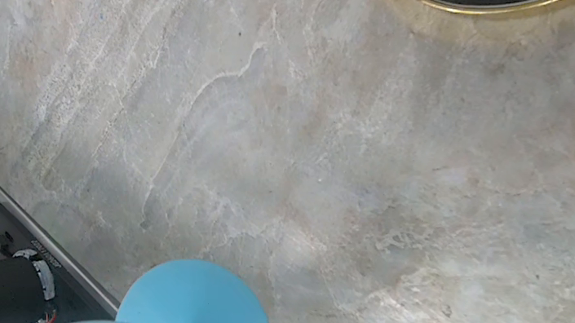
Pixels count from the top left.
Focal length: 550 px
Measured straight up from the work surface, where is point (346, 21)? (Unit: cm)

0.0 centimeters.

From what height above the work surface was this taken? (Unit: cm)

28.7 centimeters.

